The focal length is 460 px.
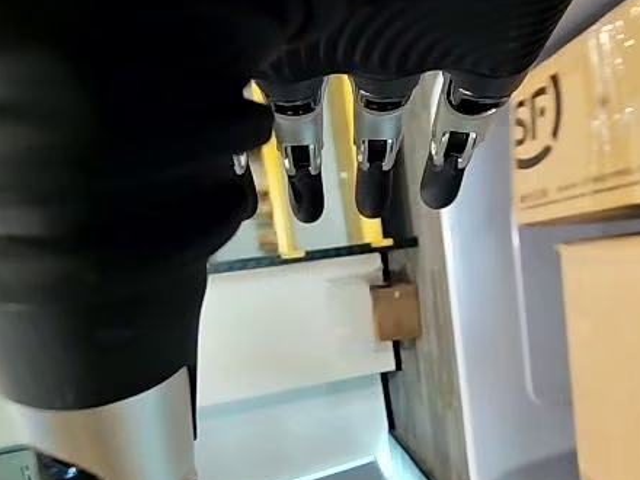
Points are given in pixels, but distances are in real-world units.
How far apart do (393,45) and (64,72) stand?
52 millimetres

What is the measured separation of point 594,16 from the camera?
0.31 metres

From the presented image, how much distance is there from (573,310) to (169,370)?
41.5cm

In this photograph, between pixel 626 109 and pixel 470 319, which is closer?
pixel 626 109

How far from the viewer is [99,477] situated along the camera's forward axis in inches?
2.59

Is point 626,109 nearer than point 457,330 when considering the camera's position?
Yes

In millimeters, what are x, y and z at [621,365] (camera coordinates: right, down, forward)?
(237, 98, 340)

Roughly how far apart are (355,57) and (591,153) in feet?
0.94

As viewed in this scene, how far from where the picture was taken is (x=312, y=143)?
159 millimetres

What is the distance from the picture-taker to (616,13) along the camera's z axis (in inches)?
11.09

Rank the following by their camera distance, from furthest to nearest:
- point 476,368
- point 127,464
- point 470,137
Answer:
point 476,368
point 470,137
point 127,464

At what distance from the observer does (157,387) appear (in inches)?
2.58

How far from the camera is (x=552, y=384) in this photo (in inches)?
17.72

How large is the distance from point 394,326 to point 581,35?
118.1 cm

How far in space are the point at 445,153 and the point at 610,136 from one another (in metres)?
0.20

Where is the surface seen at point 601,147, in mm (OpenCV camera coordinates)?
(184, -60, 299)

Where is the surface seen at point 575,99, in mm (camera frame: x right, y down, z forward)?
(176, -96, 320)

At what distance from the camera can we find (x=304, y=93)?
0.13 meters

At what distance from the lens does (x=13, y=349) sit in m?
0.06

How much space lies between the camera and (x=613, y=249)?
0.34 metres

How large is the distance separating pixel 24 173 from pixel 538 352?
491 mm

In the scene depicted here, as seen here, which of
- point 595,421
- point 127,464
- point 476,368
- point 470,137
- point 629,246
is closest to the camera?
point 127,464

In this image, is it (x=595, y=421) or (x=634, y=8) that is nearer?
(x=634, y=8)
